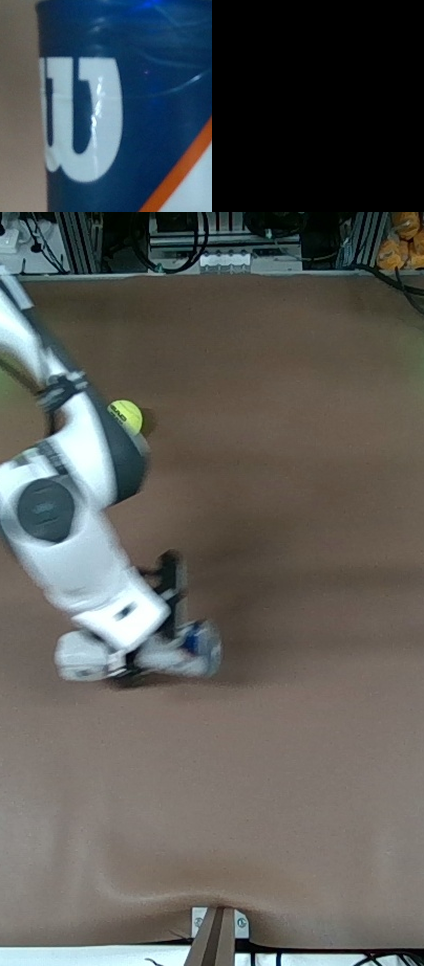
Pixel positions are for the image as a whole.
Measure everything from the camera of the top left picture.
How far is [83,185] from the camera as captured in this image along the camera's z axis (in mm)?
100

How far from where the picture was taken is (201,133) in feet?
0.308

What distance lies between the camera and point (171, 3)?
0.090m

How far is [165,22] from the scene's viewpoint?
9.0cm

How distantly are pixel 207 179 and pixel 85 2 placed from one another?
0.184ft

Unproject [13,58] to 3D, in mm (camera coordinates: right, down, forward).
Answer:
(-65, -33, 279)

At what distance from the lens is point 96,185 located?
0.098 m

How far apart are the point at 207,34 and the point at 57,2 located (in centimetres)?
4.0

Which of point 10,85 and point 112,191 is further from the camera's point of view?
point 10,85

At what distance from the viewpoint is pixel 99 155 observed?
97mm

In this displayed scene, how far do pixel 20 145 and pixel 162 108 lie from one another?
197mm

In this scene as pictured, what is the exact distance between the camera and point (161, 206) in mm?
94

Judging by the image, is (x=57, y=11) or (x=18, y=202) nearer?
(x=57, y=11)

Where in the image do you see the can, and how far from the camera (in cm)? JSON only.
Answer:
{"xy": [153, 160], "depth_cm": 9.4}

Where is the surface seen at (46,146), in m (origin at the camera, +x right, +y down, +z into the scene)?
(-0.017, 0.012, 0.111)

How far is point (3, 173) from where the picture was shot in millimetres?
273

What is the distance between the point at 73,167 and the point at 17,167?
0.183 meters
